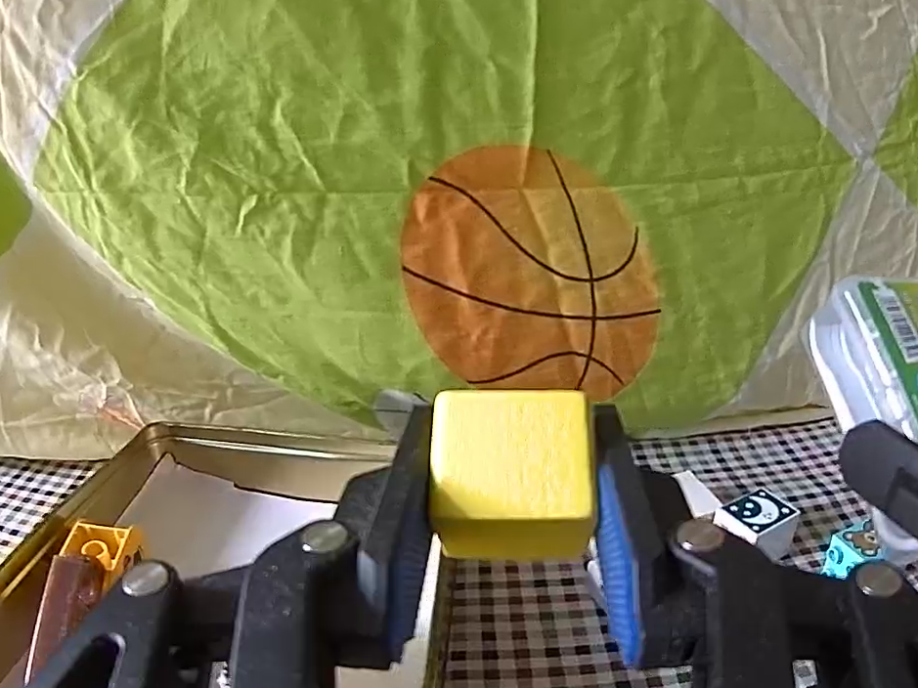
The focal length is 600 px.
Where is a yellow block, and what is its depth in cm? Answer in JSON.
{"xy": [509, 452], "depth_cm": 9.8}
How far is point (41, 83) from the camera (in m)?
0.250
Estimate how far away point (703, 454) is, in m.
0.392
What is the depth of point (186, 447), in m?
0.319
